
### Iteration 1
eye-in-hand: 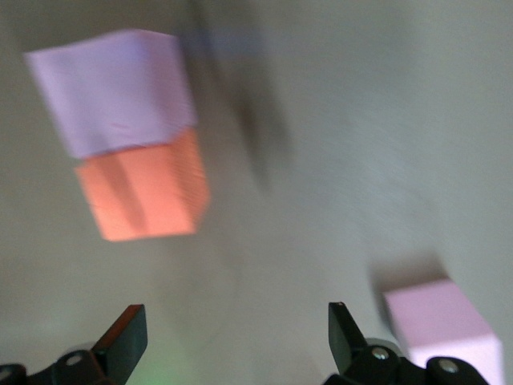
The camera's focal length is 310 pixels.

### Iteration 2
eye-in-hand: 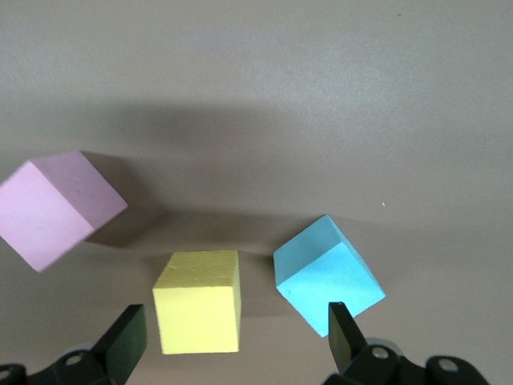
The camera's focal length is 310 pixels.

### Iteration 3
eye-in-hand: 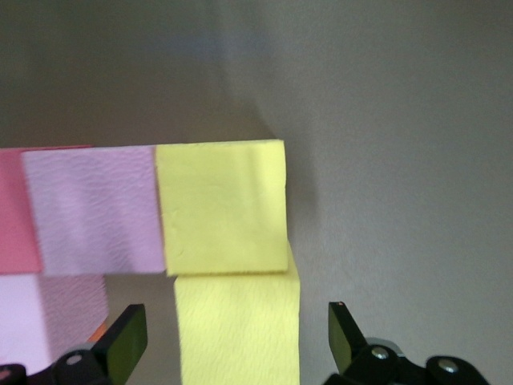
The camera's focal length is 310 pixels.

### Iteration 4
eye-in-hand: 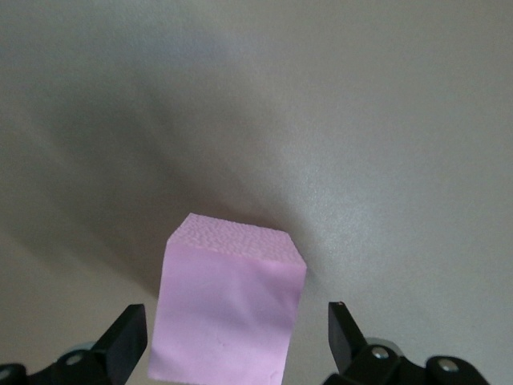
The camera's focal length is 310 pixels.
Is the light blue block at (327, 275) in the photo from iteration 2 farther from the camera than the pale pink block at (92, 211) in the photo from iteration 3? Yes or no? Yes.
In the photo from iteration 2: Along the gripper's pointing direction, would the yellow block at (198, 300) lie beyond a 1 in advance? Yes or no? Yes.
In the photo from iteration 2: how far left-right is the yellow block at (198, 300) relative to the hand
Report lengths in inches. left by 1.3
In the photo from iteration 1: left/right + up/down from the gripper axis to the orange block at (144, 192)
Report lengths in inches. left by 2.3, up by 2.2
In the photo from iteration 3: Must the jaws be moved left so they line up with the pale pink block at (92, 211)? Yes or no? Yes.
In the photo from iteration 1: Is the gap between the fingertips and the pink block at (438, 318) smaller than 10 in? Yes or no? Yes.
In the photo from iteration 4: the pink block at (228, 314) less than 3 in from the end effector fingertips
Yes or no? Yes.
